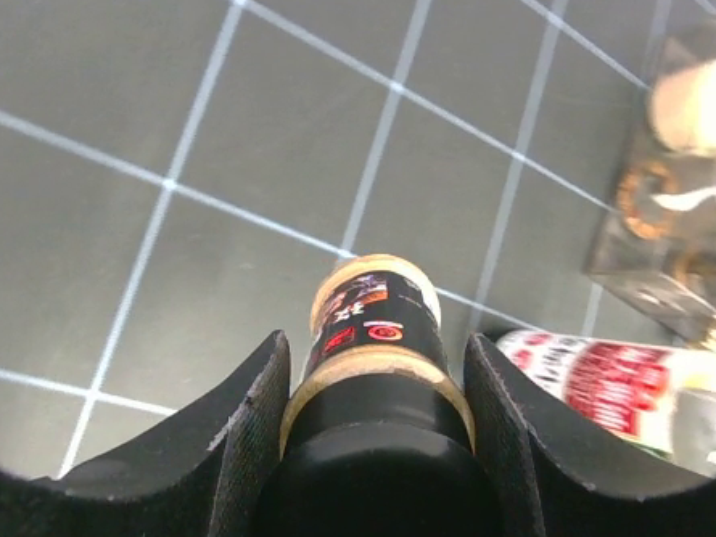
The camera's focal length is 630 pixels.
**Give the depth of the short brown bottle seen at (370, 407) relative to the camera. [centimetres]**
Looks like 10.8 centimetres.

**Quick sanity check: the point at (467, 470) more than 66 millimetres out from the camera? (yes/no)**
Yes

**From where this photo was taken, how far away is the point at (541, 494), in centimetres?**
Looks like 7.2 centimetres.

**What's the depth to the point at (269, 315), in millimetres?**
It's about 347 millimetres away.

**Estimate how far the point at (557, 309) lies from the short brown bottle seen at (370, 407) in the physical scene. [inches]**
My estimate is 14.5 inches.

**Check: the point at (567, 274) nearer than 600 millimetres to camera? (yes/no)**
Yes

